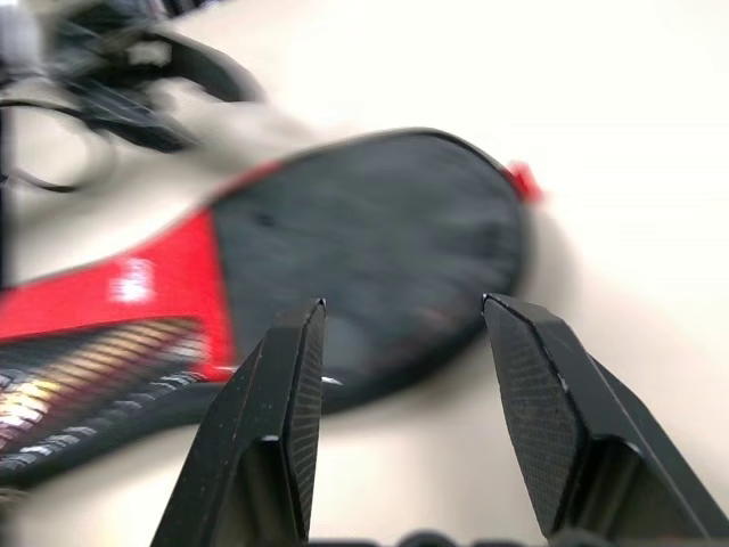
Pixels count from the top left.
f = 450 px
Tell me the distance between point column 71, row 421 and point column 91, row 460. Answer in cm.
2.0 cm
What's the spatial distance between point column 526, row 353 and point column 280, row 362?
a) 8.2 cm
b) 16.2 cm
c) 4.2 cm
d) 31.9 cm
c
Distance from camera to point column 91, row 460 minus distance to point column 526, row 353: what is it?
a) 7.4 cm
b) 11.7 cm
c) 4.7 cm
b
Let me check the distance from point column 74, row 366 to point column 607, row 484.
a) 34.5 cm
b) 79.5 cm
c) 52.4 cm
d) 22.7 cm
d
So how far away from us is point column 212, row 290 in this picture?
a) 22.5 cm
b) 39.0 cm
a
Report the depth value at point column 71, row 421.
a) 30.5 cm
b) 19.4 cm
b
What's the camera depth reading for point column 280, row 362?
a) 13.4 cm
b) 25.4 cm
c) 48.3 cm
d) 7.1 cm
d
